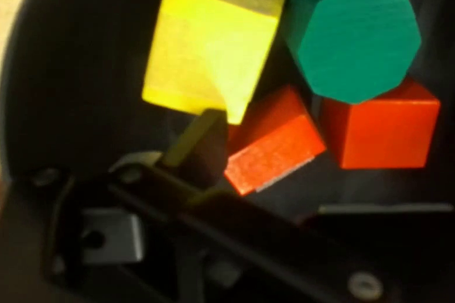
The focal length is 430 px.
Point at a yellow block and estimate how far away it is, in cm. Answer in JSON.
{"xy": [221, 8], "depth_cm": 12.3}
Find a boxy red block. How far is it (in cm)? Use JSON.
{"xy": [377, 131], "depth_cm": 14.9}
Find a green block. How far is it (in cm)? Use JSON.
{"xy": [351, 34], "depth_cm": 12.8}
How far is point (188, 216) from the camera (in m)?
0.084
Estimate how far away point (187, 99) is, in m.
0.136
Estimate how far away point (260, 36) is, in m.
0.128
